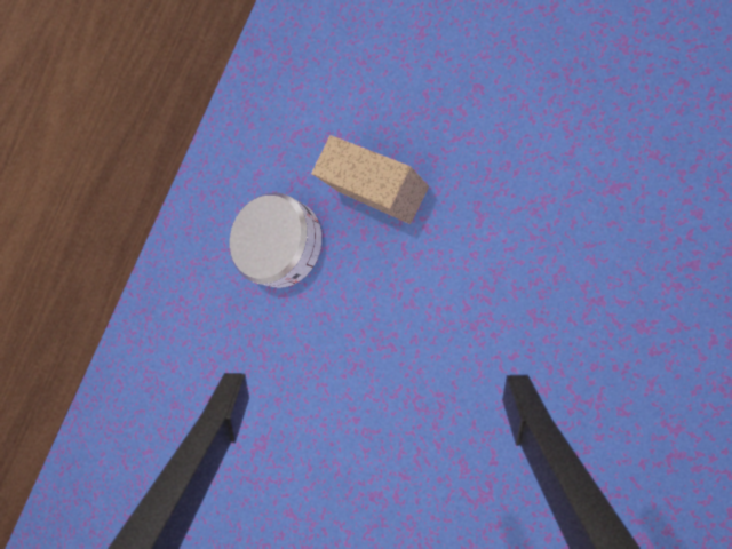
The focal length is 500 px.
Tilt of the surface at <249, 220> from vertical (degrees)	90
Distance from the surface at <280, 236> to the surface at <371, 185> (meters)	0.10
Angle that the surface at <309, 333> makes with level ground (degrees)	0
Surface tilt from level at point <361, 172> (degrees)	0
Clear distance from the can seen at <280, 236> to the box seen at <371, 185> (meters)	0.03
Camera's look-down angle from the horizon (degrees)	64
